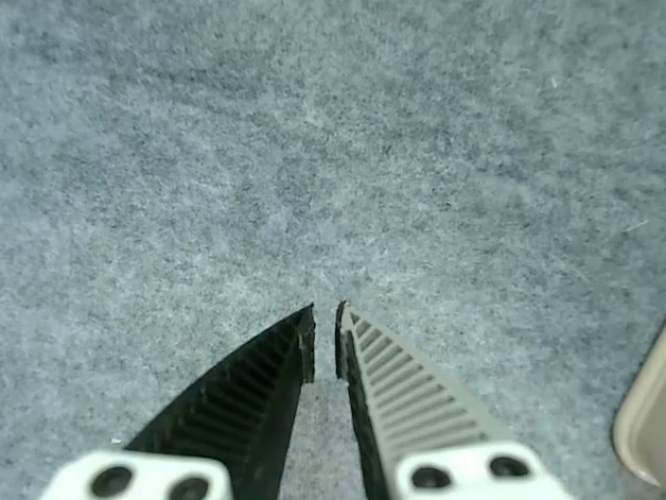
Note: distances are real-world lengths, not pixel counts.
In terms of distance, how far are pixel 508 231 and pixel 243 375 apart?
0.09 metres

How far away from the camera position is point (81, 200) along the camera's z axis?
5.74 inches

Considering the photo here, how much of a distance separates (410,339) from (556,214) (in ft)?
0.18

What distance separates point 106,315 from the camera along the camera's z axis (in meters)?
0.15

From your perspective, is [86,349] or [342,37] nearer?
[342,37]

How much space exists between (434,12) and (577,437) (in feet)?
0.44

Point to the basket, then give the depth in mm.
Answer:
(648, 418), 141 mm

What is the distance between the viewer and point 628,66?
12.9 cm

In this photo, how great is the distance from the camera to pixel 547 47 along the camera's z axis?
129 millimetres

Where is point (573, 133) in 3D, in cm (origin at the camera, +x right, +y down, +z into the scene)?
(6.6, -3.2, 13.3)

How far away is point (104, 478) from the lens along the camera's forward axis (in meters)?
0.07

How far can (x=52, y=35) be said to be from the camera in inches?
5.41

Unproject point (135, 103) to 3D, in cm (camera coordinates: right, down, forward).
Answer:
(-5.7, -4.2, 13.9)

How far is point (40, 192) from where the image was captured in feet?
0.48

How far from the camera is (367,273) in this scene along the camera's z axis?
14.4cm

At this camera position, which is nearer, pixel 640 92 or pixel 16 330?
pixel 640 92

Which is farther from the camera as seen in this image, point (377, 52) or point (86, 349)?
point (86, 349)

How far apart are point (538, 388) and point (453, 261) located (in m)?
0.05
